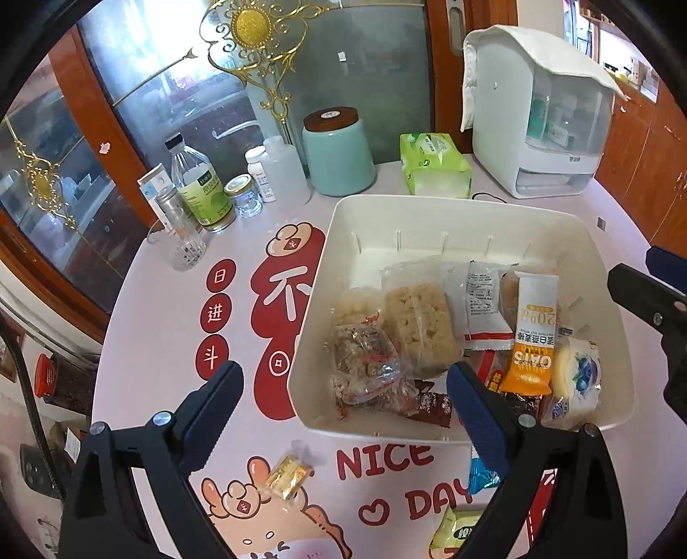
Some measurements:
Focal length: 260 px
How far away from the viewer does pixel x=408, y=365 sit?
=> About 223 mm.
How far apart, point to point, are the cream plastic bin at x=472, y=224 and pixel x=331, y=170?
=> Looks like 232 mm.
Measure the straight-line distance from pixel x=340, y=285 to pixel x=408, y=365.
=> They're about 118 mm apart.
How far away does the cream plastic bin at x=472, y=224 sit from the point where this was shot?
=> 281 mm.
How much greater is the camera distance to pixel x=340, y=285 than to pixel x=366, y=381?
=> Roughly 89 mm.
